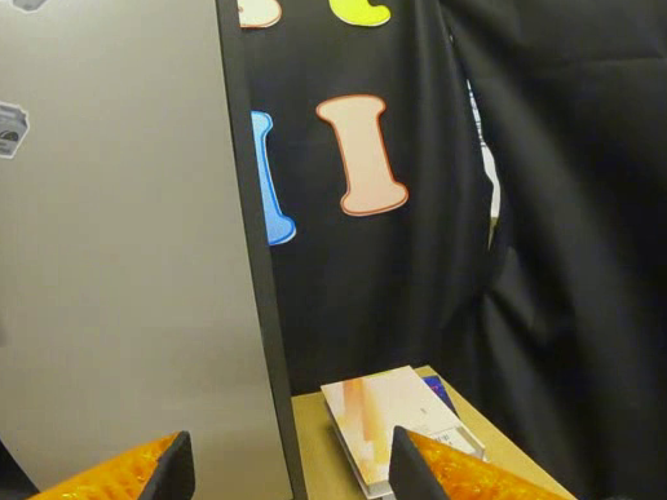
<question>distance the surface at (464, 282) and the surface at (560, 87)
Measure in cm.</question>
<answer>roughly 59.8 cm</answer>
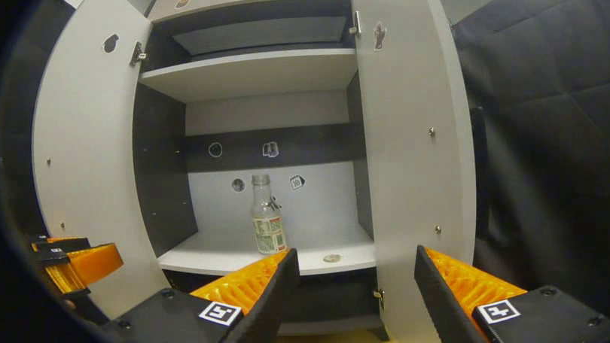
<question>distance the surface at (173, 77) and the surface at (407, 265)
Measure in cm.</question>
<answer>roughly 57.8 cm</answer>
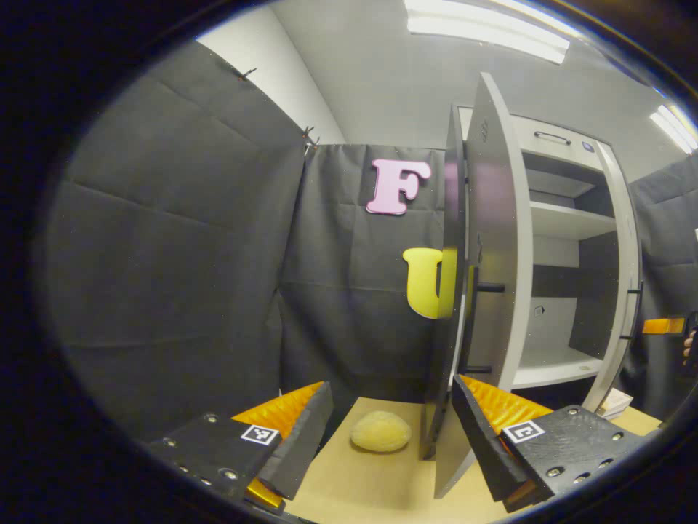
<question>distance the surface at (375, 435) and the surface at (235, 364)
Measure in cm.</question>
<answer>roughly 56.6 cm</answer>
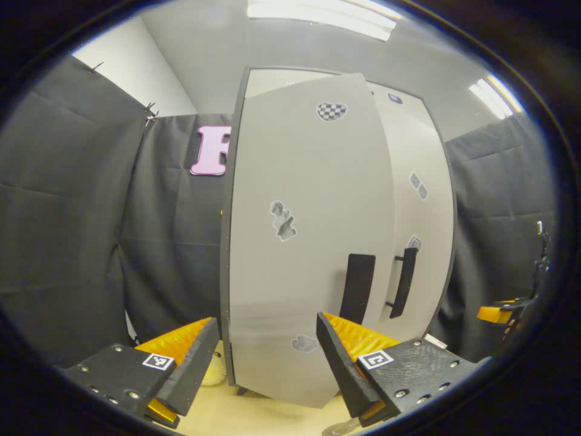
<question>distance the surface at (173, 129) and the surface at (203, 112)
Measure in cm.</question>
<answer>roughly 183.0 cm</answer>
